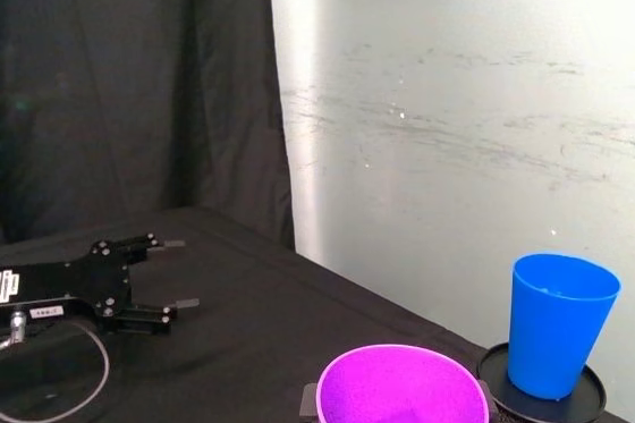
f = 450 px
Q: Report the depth value at the blue cup seen at x=562, y=304. I need it in inches. Round it. Just the number.
A: 10
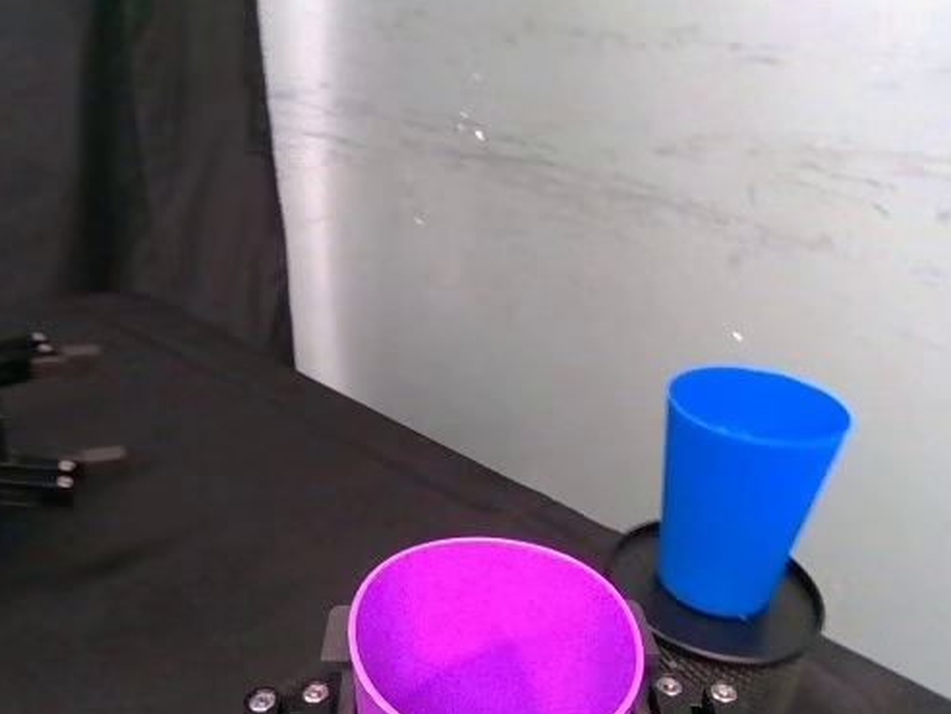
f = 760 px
Q: Report the depth value at the purple cup seen at x=495, y=649. I need it in inches. Round it. Just the number.
A: 6
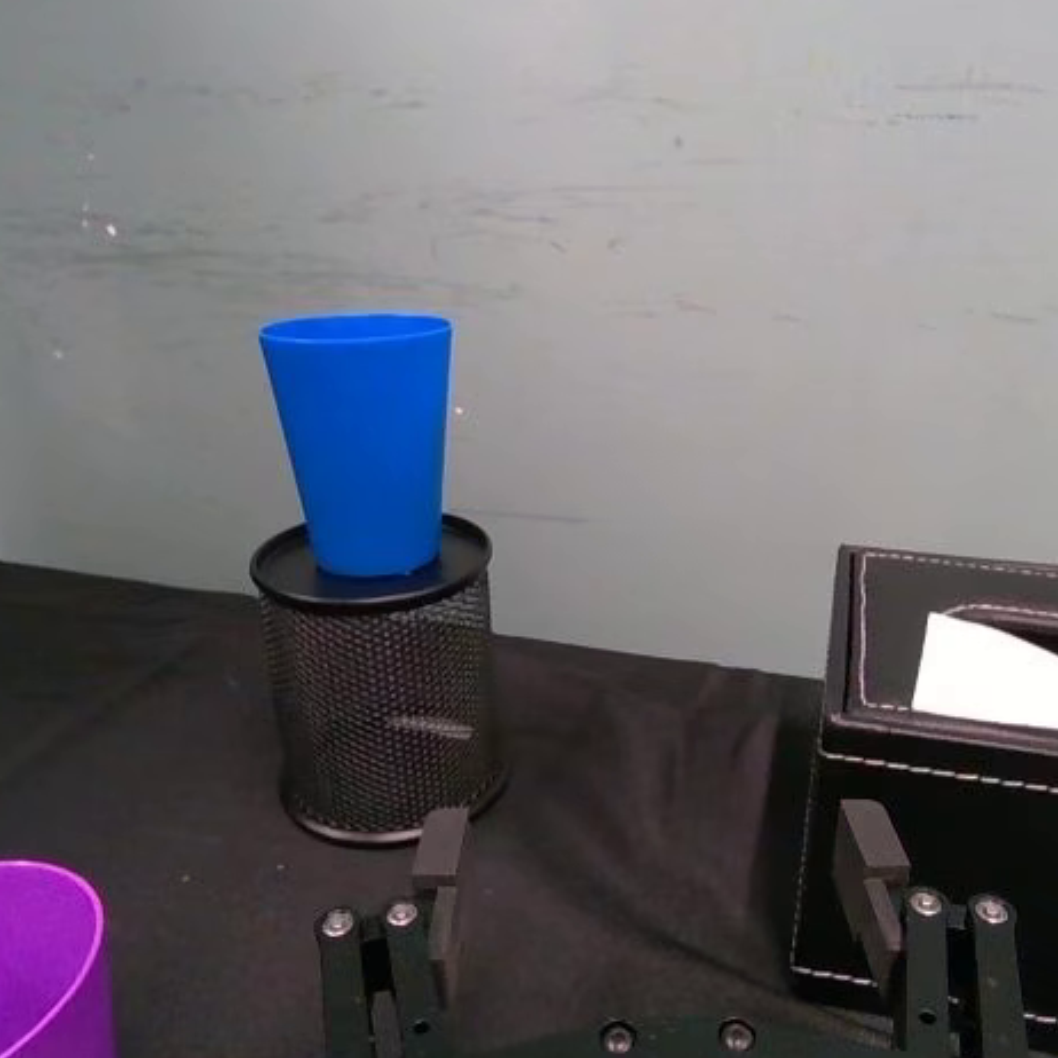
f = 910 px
Q: Report the depth value at the blue cup. I need it in inches. Round it. Just the number.
A: 11
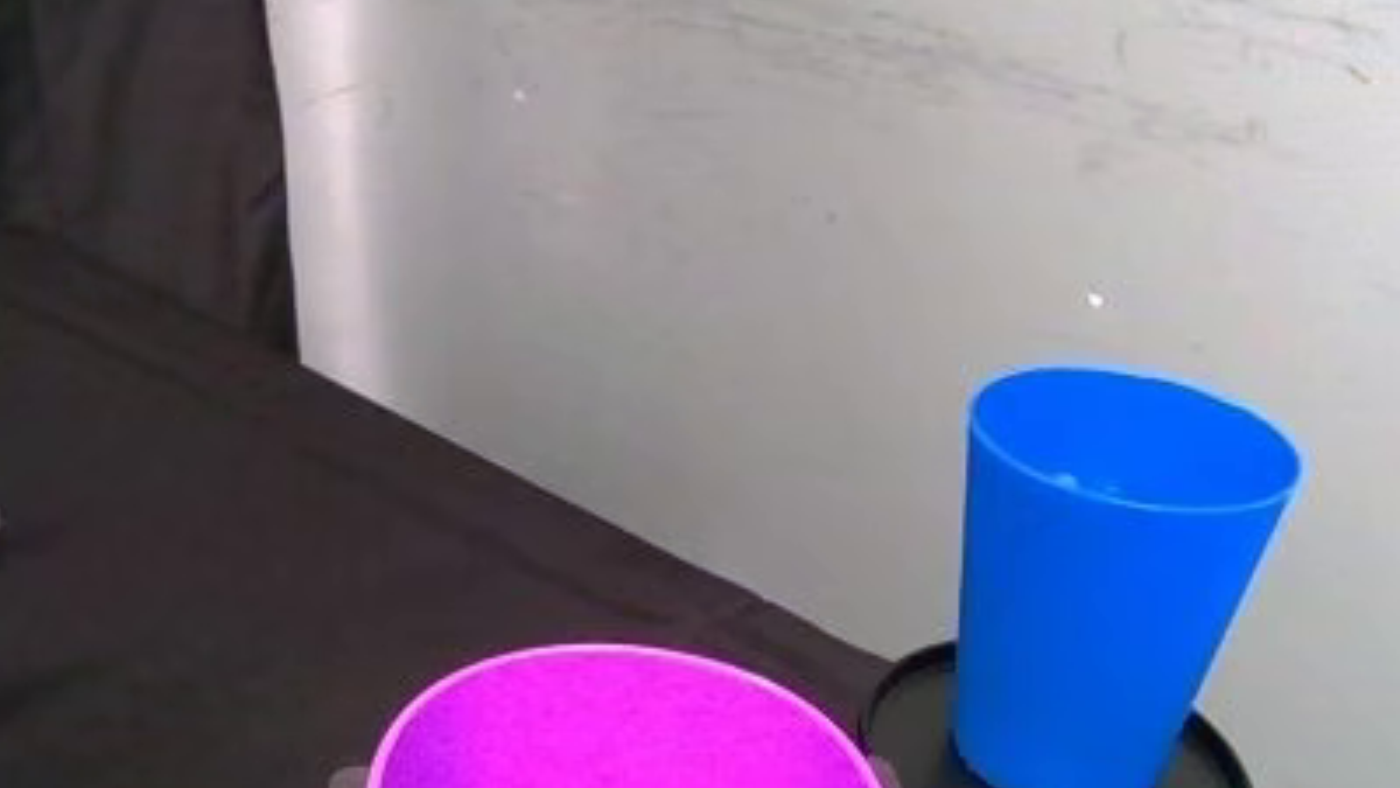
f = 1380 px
Q: Report the depth value at the blue cup. I need it in inches. Round it. Just the number.
A: 10
